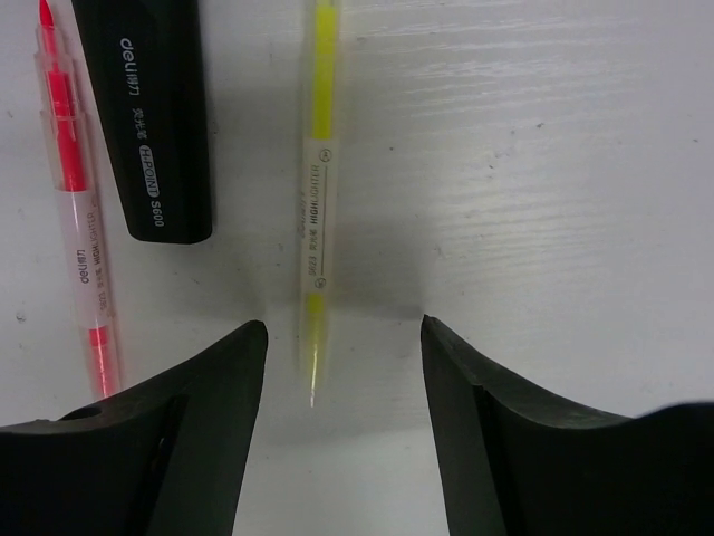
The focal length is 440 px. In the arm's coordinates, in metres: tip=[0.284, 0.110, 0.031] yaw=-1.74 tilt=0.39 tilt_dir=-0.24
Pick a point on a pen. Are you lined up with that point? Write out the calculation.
Pen: at (63, 117)
Where the gripper would land: (343, 315)
Offset right in the picture: about -0.071 m
Offset up in the picture: about 0.070 m
Picture right, in the arm's axes = (cos(yaw), sin(yaw)) = (cos(-1.74), sin(-1.74)) = (-0.168, -0.986)
Picture up, in the arm's axes = (-sin(yaw), cos(yaw)) = (0.986, -0.168)
Move = offset right * picture right + offset up * picture up = -0.071 * (-0.168, -0.986) + 0.070 * (0.986, -0.168) = (0.081, 0.058) m
Goal = tip + move = (0.284, 0.110) + (0.081, 0.058) = (0.365, 0.168) m
Distance to move = sqrt(0.081^2 + 0.058^2) = 0.100 m
Lined up (within 0.02 m)? 0.100 >= 0.02, so no
